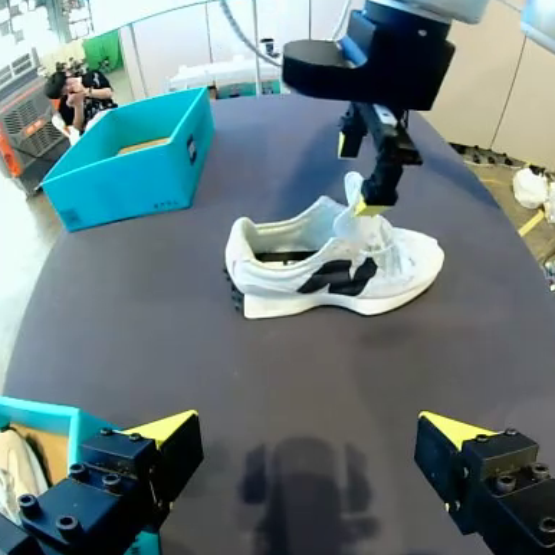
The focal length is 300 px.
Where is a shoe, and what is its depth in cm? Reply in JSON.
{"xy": [335, 258], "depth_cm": 33.6}
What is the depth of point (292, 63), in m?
0.158
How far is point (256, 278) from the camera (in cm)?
33.5
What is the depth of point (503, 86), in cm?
158.8
